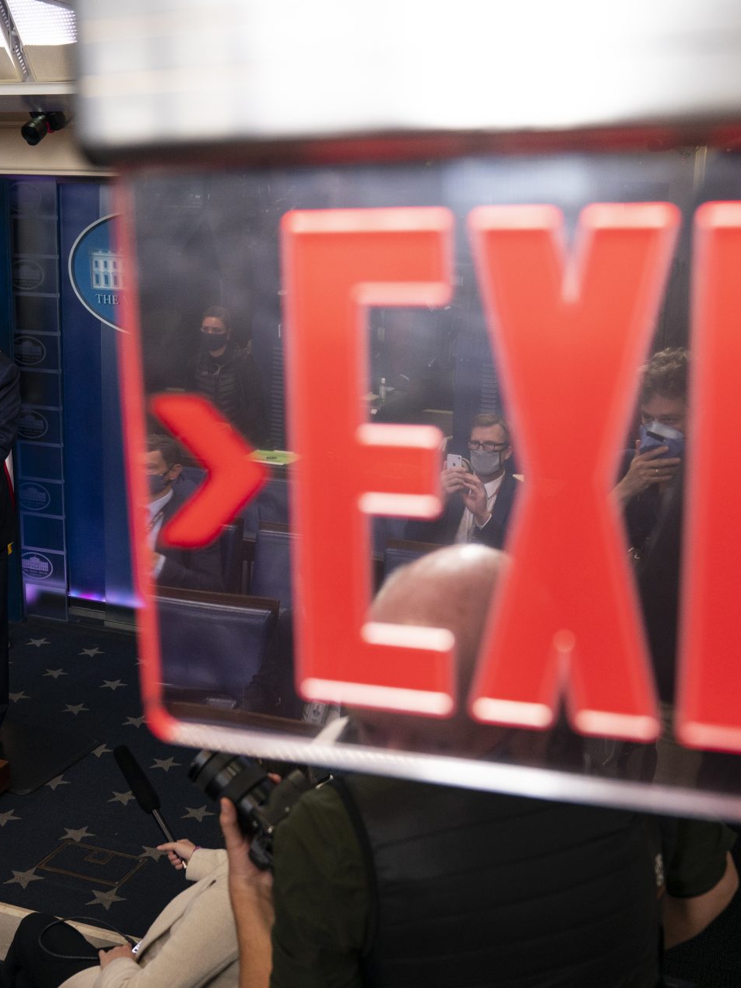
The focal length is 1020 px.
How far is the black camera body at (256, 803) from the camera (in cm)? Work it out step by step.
Endpoints: (191, 763), (289, 810)
True size ≈ 13.8 cm
Size in the image = √((289 − 191)² + (810 − 763)²) = 109 px
Depth = focal length × true size ÷ size in the image = 1020 × 13.8 ÷ 109 = 129.1 cm
